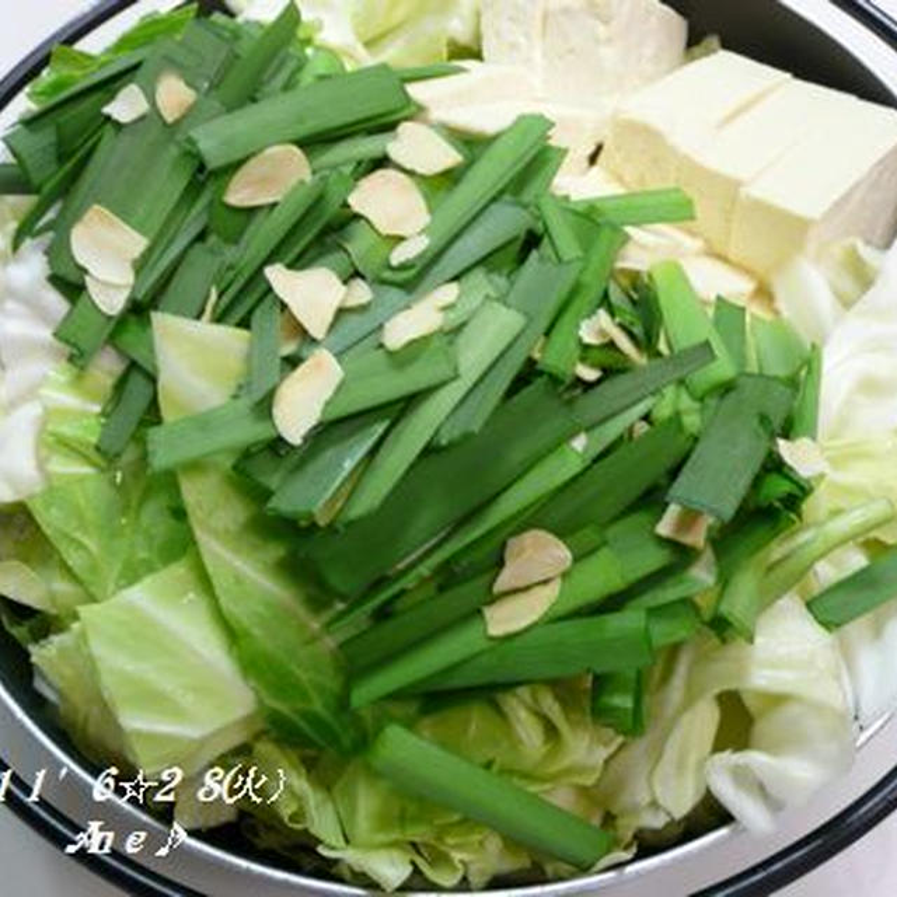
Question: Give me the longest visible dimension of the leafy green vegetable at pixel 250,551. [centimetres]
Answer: close to 10.0 cm

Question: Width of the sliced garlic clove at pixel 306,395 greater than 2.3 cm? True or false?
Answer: false

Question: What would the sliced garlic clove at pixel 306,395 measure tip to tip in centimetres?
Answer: It comes to about 2.1 cm.

